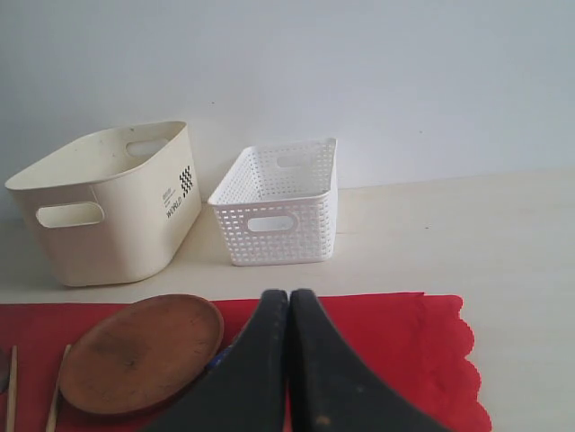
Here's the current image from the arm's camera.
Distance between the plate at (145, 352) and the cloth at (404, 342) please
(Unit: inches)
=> around 9.3 inches
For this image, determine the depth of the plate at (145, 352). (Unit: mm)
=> around 418 millimetres
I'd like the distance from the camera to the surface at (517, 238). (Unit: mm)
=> around 514 millimetres
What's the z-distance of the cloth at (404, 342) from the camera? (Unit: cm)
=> around 37.5 centimetres
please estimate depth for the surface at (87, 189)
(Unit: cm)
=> around 48.1 centimetres
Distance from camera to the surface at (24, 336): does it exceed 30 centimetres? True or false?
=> true
